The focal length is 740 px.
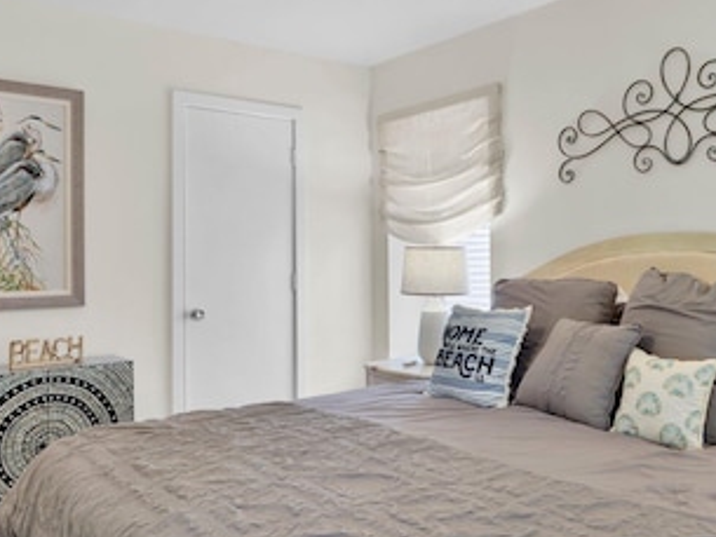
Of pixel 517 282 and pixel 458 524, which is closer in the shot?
pixel 458 524

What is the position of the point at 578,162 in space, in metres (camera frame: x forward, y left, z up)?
(3.41, -1.04, 0.50)

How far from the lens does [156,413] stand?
4.06 metres

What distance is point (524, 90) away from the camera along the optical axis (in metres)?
3.68

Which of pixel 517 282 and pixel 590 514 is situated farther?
pixel 517 282

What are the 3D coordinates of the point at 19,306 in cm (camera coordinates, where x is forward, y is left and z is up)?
(367, 159, -18)

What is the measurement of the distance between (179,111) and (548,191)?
201cm

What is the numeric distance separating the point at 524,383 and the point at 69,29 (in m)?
2.81

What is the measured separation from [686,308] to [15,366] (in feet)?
9.33

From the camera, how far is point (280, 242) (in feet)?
14.6

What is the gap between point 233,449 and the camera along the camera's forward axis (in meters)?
2.14

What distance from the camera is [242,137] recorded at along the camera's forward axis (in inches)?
170

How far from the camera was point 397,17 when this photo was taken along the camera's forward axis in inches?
148

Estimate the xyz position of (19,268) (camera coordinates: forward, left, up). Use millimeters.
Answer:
(3667, 1592, 2)

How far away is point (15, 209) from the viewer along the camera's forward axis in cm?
365

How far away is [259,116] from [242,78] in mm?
229

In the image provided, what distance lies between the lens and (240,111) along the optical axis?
429 cm

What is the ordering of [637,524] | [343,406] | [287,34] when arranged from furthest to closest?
[287,34] → [343,406] → [637,524]

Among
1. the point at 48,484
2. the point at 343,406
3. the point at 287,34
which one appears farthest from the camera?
the point at 287,34

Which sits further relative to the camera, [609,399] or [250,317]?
[250,317]

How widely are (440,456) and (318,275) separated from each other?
2647mm

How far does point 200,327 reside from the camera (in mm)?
4177

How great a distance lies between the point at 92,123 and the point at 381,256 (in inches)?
72.3
